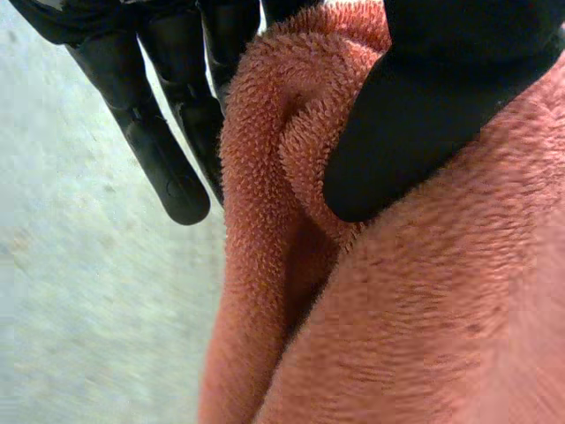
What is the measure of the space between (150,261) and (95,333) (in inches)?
4.95

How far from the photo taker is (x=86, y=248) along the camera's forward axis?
1.693ft

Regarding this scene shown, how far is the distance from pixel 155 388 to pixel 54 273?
22.2 cm

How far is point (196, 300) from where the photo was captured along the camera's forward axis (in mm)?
560

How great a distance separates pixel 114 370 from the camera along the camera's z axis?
0.49m

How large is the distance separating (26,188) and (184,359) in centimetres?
34.6

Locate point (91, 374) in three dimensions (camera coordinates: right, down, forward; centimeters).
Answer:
(-26.8, 22.2, 48.0)

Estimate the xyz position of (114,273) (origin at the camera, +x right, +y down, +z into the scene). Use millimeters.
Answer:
(-256, 89, 523)

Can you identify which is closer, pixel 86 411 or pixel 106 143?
pixel 86 411

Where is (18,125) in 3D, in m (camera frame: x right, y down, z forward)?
(-0.402, -0.135, 0.522)

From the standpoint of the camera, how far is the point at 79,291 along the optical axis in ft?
1.64

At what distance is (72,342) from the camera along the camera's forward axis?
0.48 m

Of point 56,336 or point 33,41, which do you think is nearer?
point 56,336

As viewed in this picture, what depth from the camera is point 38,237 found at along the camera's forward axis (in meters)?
0.50

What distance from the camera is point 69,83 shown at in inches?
22.33

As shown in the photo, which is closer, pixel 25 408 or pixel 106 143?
pixel 25 408

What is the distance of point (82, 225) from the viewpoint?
1.712ft

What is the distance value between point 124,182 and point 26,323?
0.788 feet

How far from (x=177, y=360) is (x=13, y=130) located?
1.404 feet

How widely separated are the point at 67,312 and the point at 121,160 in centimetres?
24.5

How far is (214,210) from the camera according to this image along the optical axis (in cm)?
61.3
